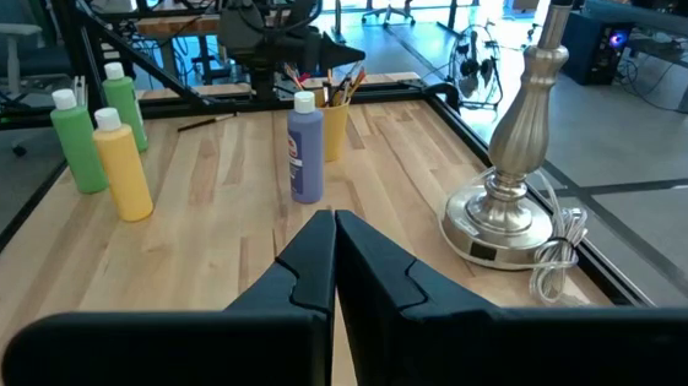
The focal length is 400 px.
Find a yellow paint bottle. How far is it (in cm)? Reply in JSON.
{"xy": [113, 136], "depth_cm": 50.1}
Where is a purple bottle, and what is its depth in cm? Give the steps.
Pixel: (307, 118)
Opposite edges: (290, 147), (323, 147)
Size in the image = 323 - 290 = 33 px
Physical size ≈ 4.6 cm
Distance = focal length × physical size / size in the image = 400 × 4.6 / 33 = 55.8 cm
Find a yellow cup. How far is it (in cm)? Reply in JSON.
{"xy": [336, 114], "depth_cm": 64.2}
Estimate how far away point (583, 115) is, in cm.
265.9
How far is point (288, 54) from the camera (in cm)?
57.0
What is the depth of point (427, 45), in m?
3.835
